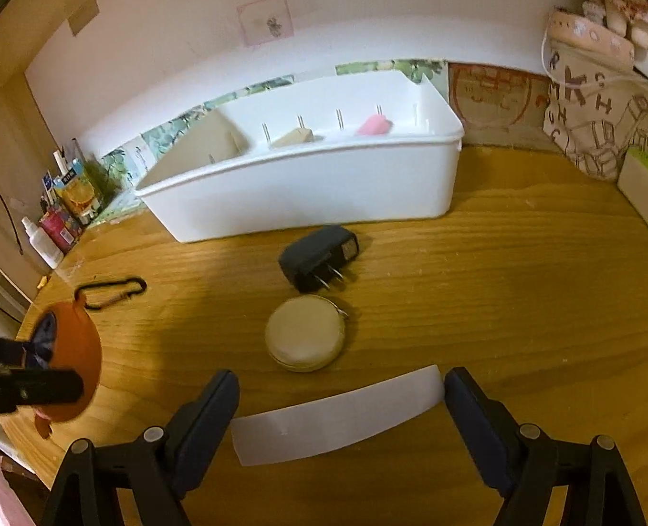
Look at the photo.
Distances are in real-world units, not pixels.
Please give distance of the spot at pixel x=240, y=366 from the spot at pixel x=134, y=147.
approximately 20.2 in
Camera-to-spot at pixel x=185, y=312 range?
approximately 9.6 in
Check if the spot at pixel x=200, y=514 is closer to camera than the spot at pixel x=172, y=302. (yes/no)
yes
How far back from the lens is the spot at pixel x=546, y=239?
approximately 8.1 in
What is the Euclidean distance between the spot at pixel x=200, y=514 and the spot at pixel x=172, y=302?
approximately 7.5 in
How far away from the viewer does the spot at pixel x=134, y=147 sit?
approximately 18.1 in
